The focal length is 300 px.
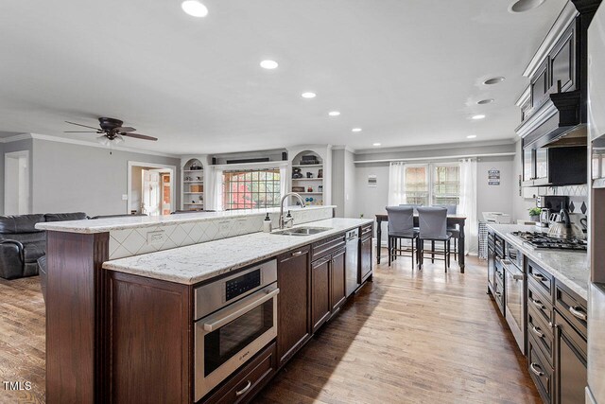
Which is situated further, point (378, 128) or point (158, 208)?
point (158, 208)

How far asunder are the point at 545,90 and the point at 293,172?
5.15m

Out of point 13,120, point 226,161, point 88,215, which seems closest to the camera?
point 13,120

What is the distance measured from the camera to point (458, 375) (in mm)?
2072

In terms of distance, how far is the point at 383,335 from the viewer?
104 inches

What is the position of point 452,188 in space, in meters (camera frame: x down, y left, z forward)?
(-0.29, -3.29, 6.52)

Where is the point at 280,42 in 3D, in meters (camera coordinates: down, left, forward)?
(-1.16, 0.16, 2.16)

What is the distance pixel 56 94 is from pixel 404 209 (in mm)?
4995

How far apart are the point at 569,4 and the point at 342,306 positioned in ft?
9.52

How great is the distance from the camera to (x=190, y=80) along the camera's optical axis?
114 inches

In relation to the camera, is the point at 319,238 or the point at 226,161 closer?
the point at 319,238

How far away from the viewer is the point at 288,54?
2.35 metres

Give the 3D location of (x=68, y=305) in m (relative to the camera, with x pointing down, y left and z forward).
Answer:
(0.56, 1.28, 1.62)

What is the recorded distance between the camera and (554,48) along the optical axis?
2031 millimetres

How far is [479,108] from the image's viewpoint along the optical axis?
12.3 feet

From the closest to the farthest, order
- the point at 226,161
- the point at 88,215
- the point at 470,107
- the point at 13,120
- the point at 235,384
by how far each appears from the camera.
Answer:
the point at 235,384
the point at 470,107
the point at 13,120
the point at 88,215
the point at 226,161

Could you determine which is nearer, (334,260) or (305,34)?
(305,34)

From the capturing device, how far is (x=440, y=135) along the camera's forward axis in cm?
548

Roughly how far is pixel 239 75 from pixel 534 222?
427 centimetres

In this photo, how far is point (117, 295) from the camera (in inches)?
60.3

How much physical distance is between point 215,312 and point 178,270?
270 mm

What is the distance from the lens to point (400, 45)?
2.22m

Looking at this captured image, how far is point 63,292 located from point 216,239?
0.98 metres
